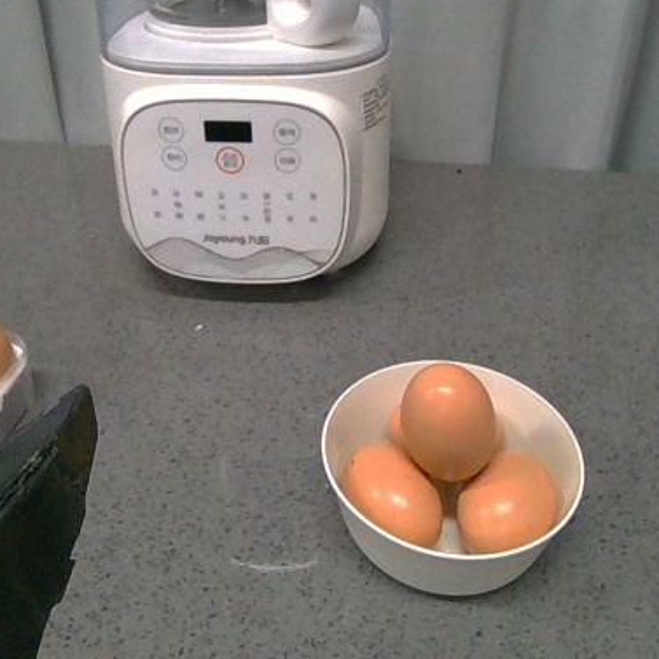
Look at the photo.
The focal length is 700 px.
Q: Does the egg measure less than 2.9 centimeters from side to side?
A: No.
